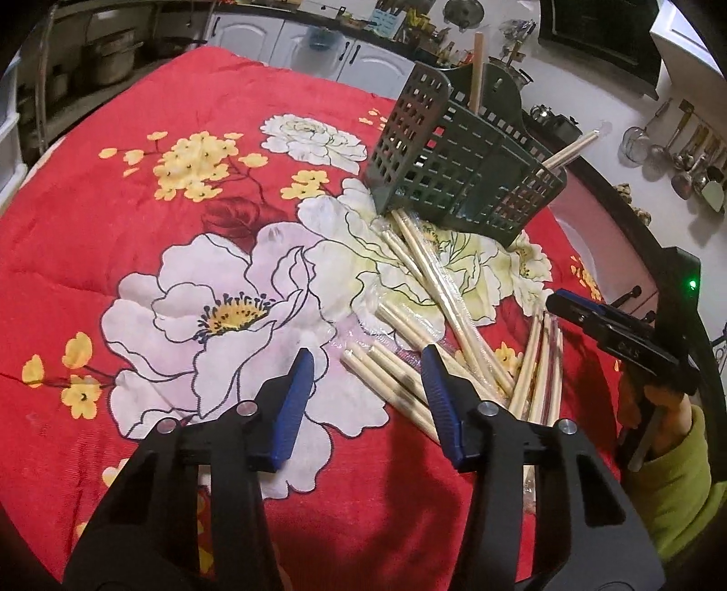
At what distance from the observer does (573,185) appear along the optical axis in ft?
1.583

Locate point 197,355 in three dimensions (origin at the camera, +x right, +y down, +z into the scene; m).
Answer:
(-0.069, 0.028, 0.100)

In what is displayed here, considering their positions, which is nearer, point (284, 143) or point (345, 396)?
point (345, 396)

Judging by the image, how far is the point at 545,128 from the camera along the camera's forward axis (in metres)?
0.521

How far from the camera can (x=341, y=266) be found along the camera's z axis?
0.164 meters

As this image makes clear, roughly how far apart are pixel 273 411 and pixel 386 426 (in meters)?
0.060

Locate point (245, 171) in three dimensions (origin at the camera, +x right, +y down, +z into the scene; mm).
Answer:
(-88, -88, 184)

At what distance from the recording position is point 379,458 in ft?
0.345

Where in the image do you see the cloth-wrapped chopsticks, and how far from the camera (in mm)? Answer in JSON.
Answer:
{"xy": [411, 391], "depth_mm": 132}

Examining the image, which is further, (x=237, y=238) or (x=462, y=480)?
(x=237, y=238)

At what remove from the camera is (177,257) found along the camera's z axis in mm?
120

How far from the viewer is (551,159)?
0.722 ft

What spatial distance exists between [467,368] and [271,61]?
5.627 ft

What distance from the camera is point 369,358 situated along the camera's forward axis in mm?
134

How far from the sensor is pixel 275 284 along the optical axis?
0.137 meters

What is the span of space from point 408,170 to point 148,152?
207mm

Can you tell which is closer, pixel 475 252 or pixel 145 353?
pixel 145 353

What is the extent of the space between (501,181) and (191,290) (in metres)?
0.246
